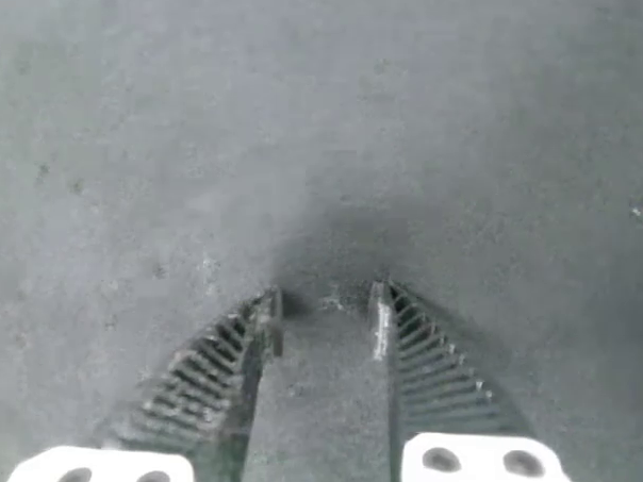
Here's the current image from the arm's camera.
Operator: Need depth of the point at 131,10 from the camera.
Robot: I'd estimate 11.7 cm.
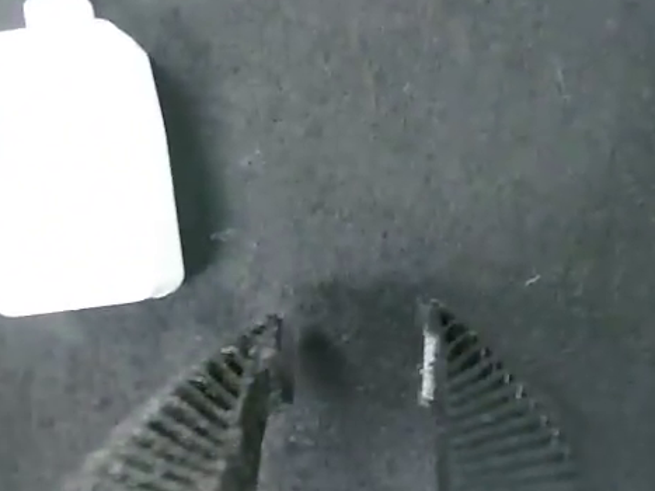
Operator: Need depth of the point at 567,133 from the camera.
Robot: I'd estimate 12.9 cm.
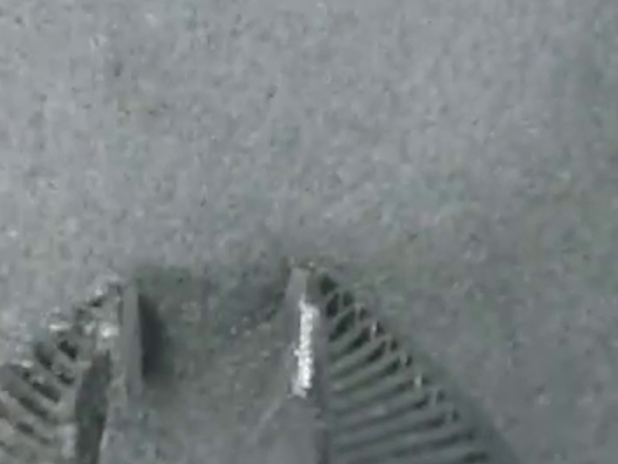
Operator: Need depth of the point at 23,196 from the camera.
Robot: I'd estimate 13.8 cm.
